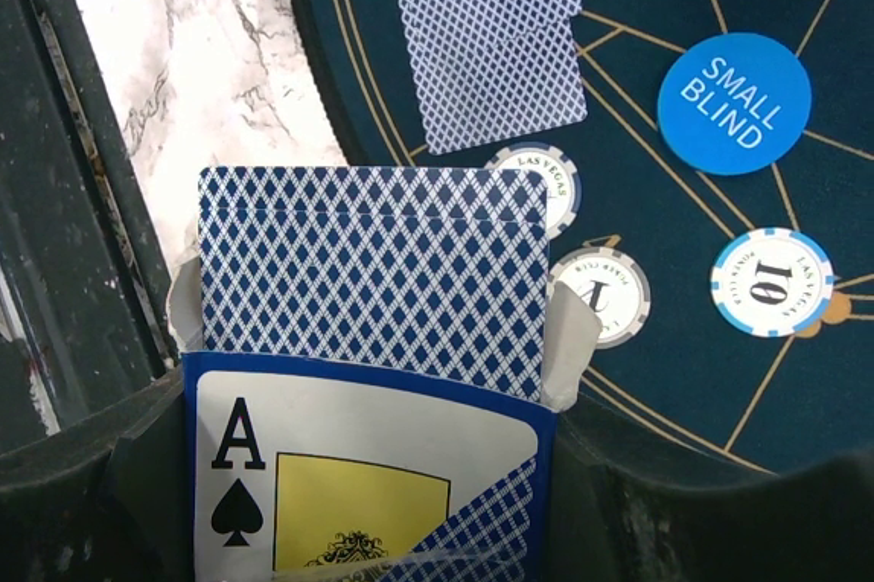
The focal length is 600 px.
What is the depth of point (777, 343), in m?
0.219
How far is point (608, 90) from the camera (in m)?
0.226
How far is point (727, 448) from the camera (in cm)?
22.6
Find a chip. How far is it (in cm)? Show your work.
Position in the image: (774, 273)
Endpoints: (772, 227), (772, 335)
Size in pixels = 335 − 227 = 108 px
Actual size ≈ 4.0 cm
Depth = focal length × actual size ÷ size in pixels = 600 × 4.0 ÷ 108 = 22.2 cm
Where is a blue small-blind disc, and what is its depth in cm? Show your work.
Position in the image: (733, 101)
Endpoints: (658, 104), (810, 104)
Size in pixels = 810 − 658 = 152 px
Actual size ≈ 5.1 cm
Depth = focal length × actual size ÷ size in pixels = 600 × 5.1 ÷ 152 = 20.1 cm
